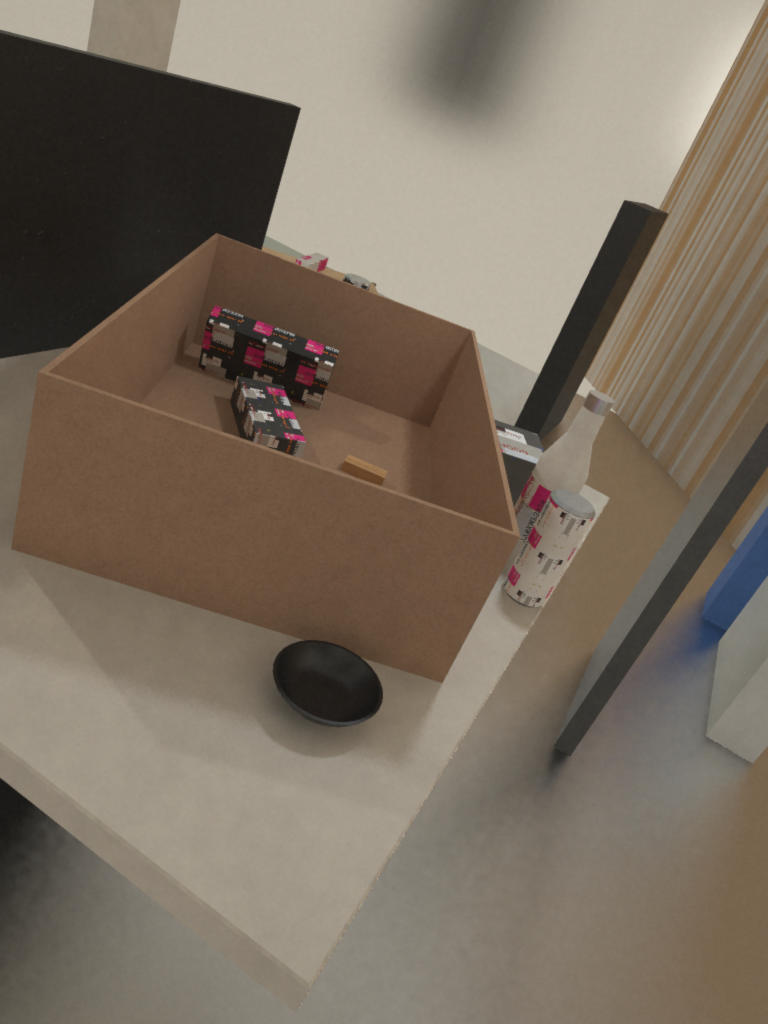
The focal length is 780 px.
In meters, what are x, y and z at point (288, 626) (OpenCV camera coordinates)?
(-0.086, 0.103, 0.702)

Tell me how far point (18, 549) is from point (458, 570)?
0.378m

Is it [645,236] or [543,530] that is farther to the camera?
[645,236]

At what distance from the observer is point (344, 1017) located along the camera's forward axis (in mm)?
1368

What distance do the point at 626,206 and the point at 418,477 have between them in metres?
2.996

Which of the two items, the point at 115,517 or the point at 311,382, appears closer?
the point at 115,517

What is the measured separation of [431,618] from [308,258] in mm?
1910

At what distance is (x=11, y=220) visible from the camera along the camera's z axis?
92.5 cm

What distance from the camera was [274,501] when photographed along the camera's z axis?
2.101 ft

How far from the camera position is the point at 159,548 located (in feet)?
2.188

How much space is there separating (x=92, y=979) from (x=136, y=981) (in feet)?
0.231

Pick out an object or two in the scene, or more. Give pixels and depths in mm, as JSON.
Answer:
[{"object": "block", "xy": [364, 470], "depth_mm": 1003}, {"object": "box", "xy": [266, 416], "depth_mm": 971}]

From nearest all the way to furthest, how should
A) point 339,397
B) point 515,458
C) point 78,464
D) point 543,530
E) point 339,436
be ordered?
point 78,464
point 543,530
point 515,458
point 339,436
point 339,397

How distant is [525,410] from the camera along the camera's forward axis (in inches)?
159.04

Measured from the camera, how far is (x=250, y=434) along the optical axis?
94.5cm

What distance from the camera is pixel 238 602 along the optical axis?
0.691 m

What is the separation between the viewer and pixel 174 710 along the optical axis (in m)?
0.589

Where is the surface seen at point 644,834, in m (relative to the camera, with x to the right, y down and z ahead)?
(0.668, 0.827, 2.006)
